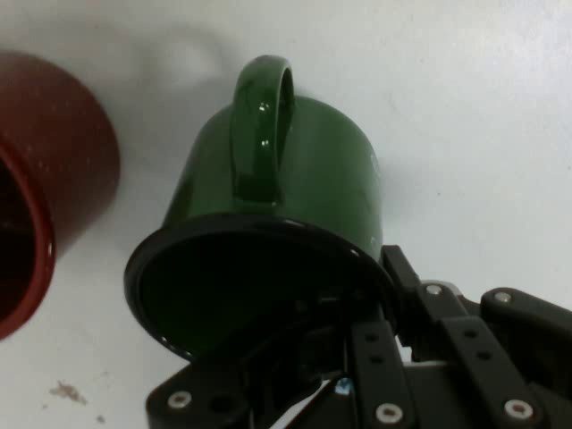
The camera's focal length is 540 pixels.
Of the pair the surface at (430, 207) and the surface at (483, 352), the one farther out is the surface at (430, 207).
Of the pair the surface at (73, 248) and the surface at (74, 214), the one farther out is the surface at (73, 248).
The straight-line distance between the surface at (73, 248) and the surface at (121, 216) is 3.0 cm.
